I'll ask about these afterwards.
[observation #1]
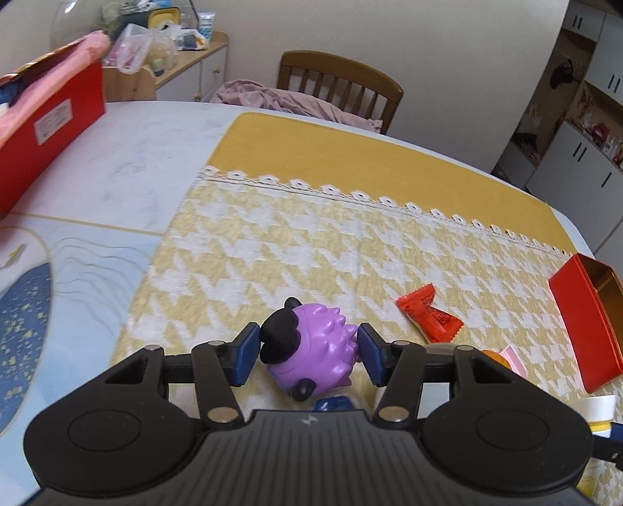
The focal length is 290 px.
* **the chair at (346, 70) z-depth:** 84.4 cm.
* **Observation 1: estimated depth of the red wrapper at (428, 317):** 21.6 cm.
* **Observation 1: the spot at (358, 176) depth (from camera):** 35.7 cm.
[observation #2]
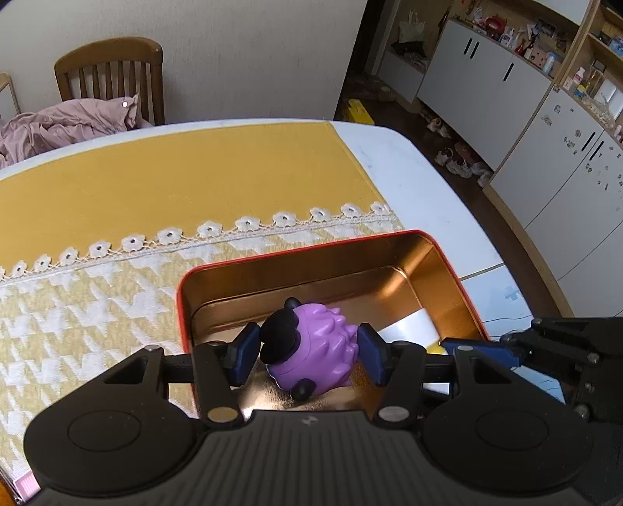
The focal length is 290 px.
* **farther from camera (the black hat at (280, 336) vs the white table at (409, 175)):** The white table.
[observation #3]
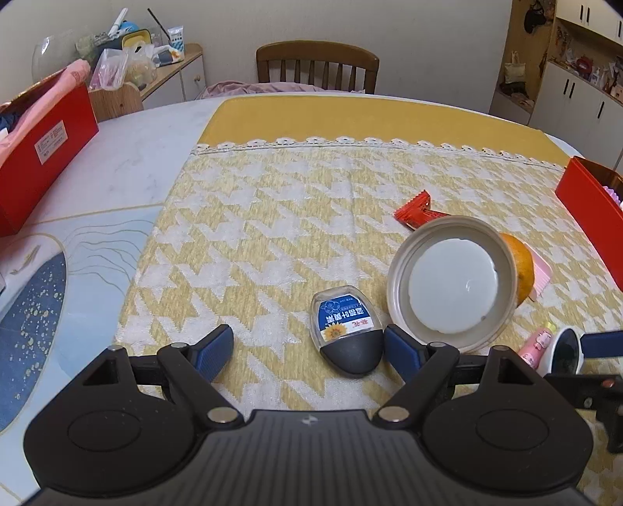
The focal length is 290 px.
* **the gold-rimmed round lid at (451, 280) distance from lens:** 14.5 cm.
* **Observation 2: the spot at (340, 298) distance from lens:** 23.3 cm.
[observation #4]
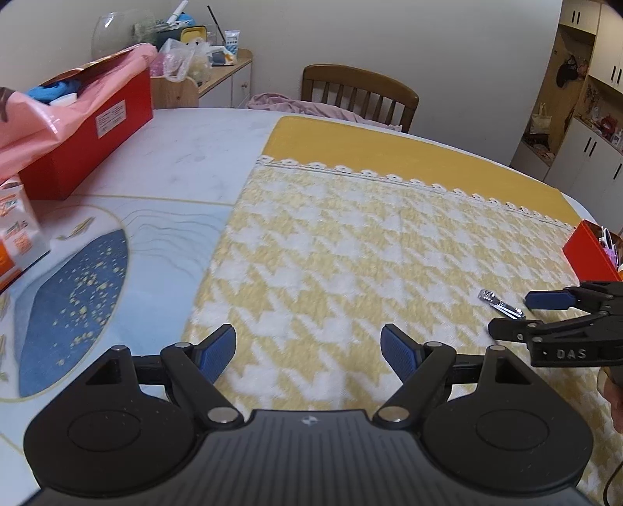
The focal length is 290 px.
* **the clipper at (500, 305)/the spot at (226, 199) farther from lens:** The spot at (226, 199).
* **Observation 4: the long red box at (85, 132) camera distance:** 27.9 cm.
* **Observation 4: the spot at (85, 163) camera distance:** 30.2 cm.
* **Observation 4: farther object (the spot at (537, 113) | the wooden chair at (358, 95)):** The spot at (537, 113).
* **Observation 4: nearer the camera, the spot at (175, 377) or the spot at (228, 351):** The spot at (175, 377).
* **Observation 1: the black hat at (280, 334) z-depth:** 13.4 cm.
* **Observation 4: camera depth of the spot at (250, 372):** 17.7 cm.
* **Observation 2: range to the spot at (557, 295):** 131.4 cm.
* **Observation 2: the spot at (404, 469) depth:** 4.2 cm.
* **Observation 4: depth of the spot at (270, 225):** 27.6 cm.
